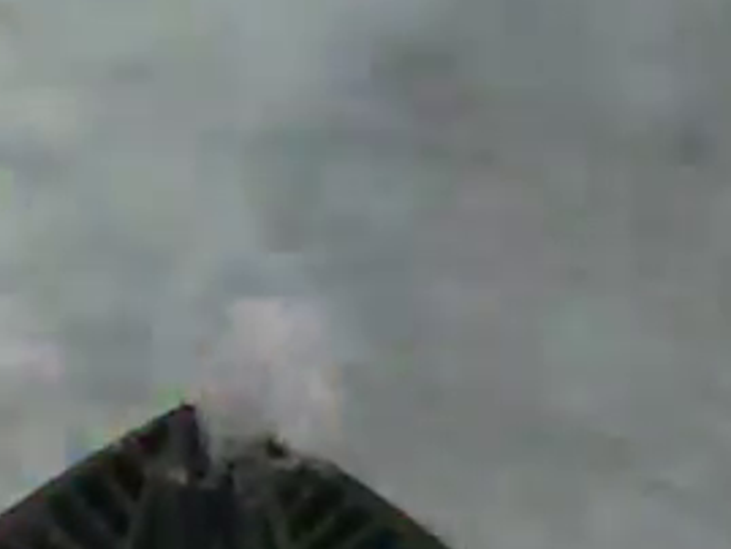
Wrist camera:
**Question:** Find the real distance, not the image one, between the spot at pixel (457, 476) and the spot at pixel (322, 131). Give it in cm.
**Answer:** 6.3

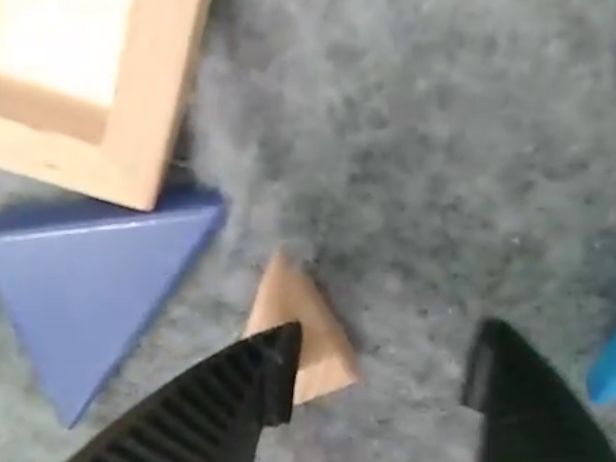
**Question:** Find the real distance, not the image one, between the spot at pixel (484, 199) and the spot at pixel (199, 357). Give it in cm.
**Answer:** 6.4

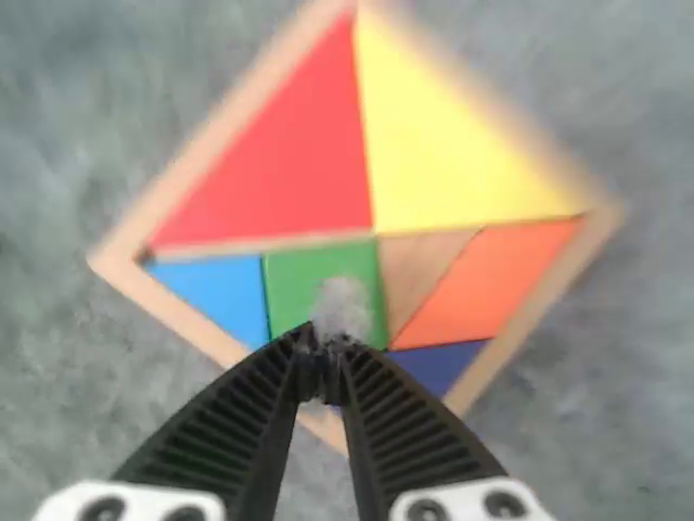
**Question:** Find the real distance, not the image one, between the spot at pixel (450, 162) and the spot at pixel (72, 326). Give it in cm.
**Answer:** 12.7

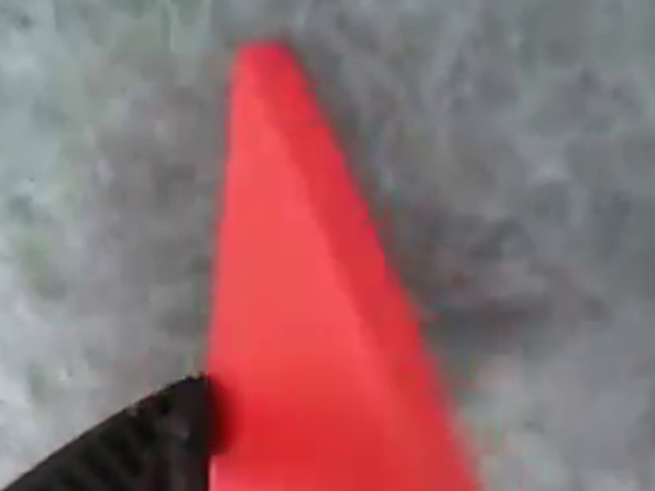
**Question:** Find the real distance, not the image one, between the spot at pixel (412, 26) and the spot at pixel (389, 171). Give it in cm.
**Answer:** 1.7

